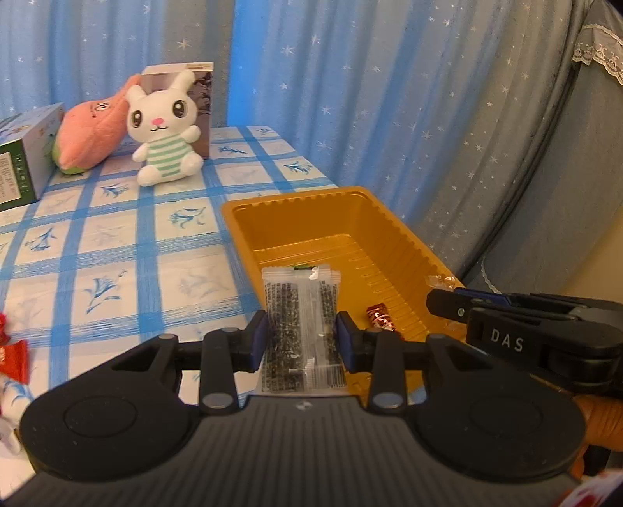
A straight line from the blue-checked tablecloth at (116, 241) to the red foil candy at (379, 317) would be 34 cm long.
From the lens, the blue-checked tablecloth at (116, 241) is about 33 cm away.
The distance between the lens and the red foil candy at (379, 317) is 30 cm.
